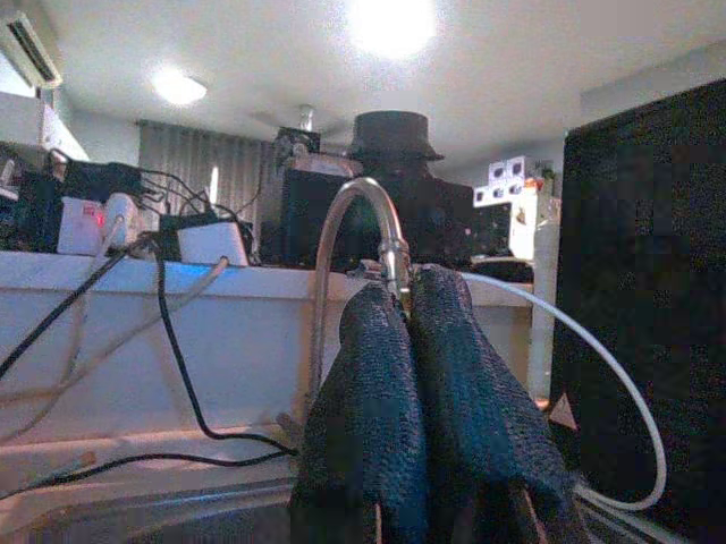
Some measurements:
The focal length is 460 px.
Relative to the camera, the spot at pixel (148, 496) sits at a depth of 0.446 meters.
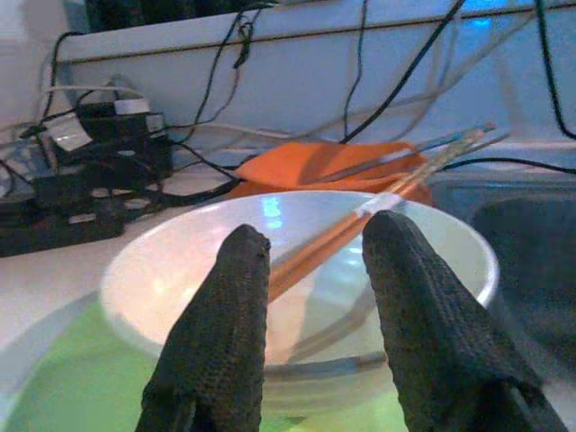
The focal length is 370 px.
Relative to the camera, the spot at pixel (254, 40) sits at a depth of 0.519 meters.
